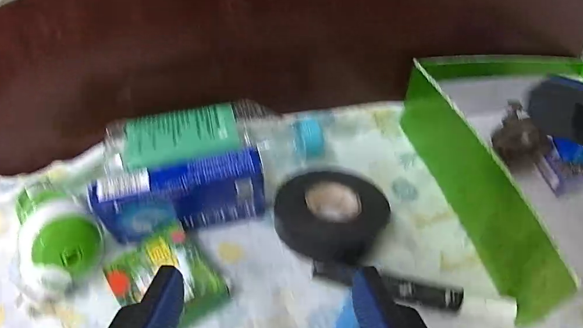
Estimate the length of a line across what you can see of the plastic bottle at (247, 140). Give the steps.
Physical size ≈ 15.3 cm
Edges: (107, 135), (325, 143)
Apparent size = sqrt((325 - 107)^2 + (143 - 135)^2) = 218 px
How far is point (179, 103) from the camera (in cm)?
25.7
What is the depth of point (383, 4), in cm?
22.9
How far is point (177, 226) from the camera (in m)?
0.221
